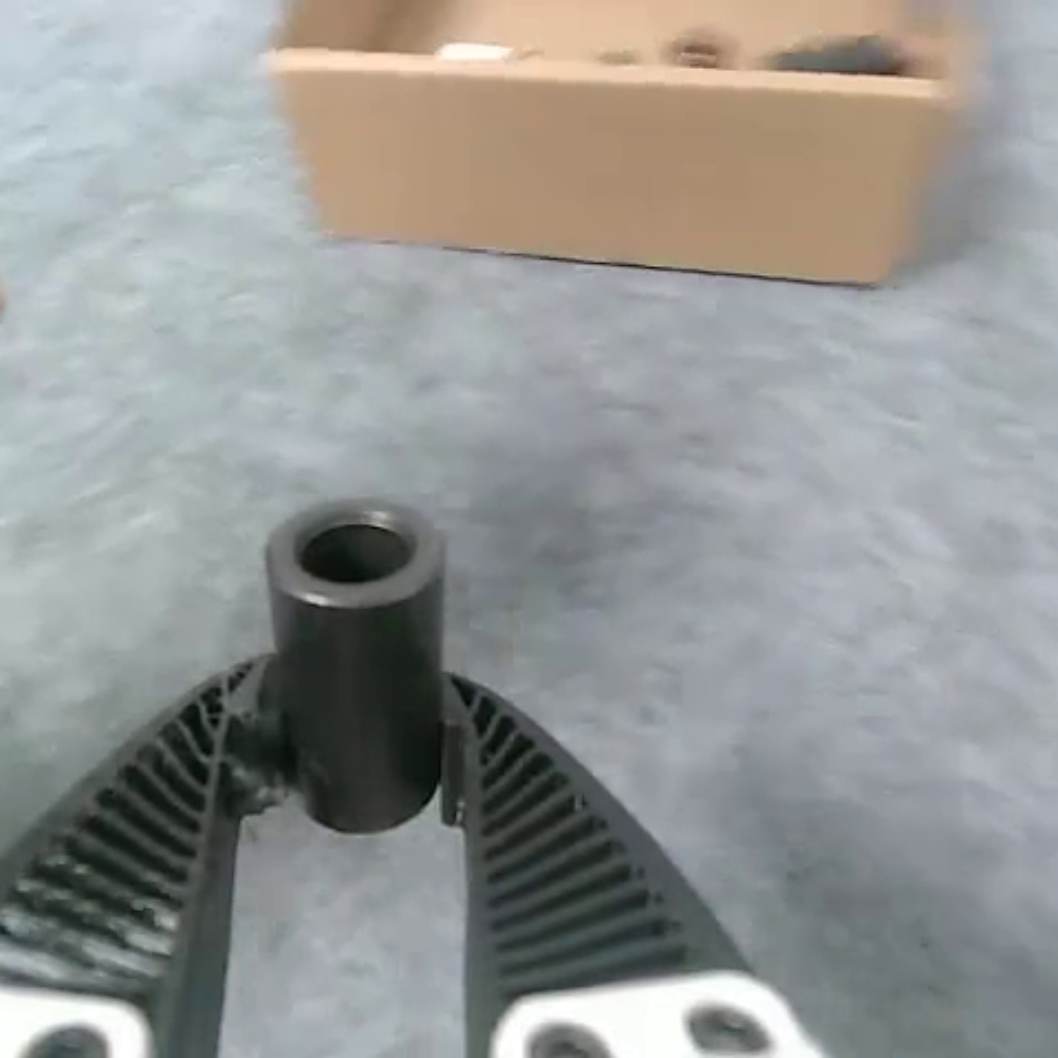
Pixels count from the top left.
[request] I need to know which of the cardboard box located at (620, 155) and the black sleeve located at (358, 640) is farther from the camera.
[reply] The cardboard box
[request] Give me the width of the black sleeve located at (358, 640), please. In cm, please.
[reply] 2.0 cm
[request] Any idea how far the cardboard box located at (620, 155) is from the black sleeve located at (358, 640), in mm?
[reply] 229 mm
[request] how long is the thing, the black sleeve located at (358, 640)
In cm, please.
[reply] 4.2 cm
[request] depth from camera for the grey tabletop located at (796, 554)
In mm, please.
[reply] 261 mm
